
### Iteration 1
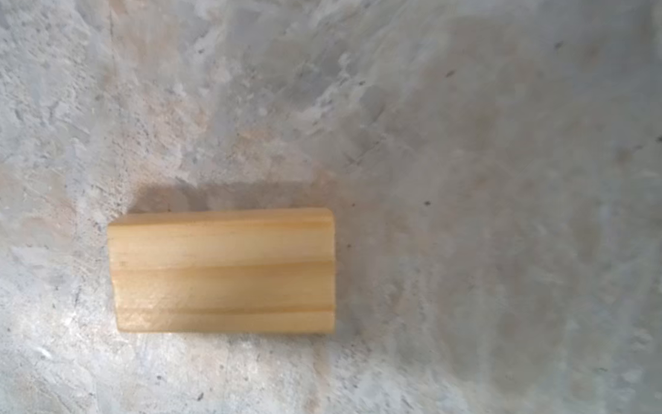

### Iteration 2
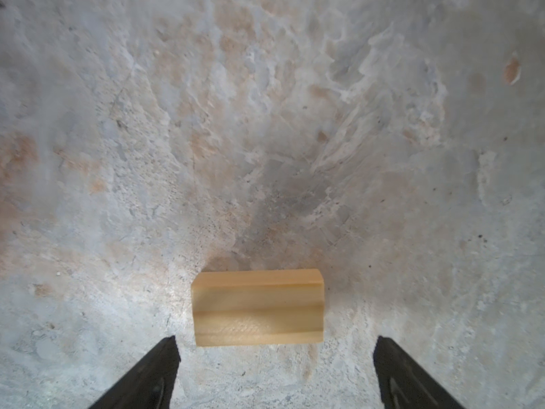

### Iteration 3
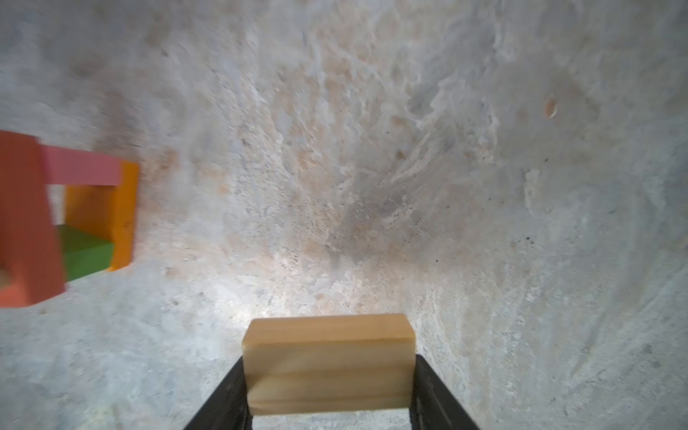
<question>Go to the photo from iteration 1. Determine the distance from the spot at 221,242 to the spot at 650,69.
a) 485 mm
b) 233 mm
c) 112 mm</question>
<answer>c) 112 mm</answer>
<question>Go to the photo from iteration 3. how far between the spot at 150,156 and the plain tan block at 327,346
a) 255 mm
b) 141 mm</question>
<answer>b) 141 mm</answer>
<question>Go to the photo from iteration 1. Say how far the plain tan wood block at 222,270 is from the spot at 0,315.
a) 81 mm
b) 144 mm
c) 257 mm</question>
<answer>a) 81 mm</answer>
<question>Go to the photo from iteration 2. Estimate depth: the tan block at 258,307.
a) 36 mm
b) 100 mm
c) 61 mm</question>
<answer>b) 100 mm</answer>
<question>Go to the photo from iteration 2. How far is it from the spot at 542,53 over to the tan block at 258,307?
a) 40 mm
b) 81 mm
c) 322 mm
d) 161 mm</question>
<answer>d) 161 mm</answer>
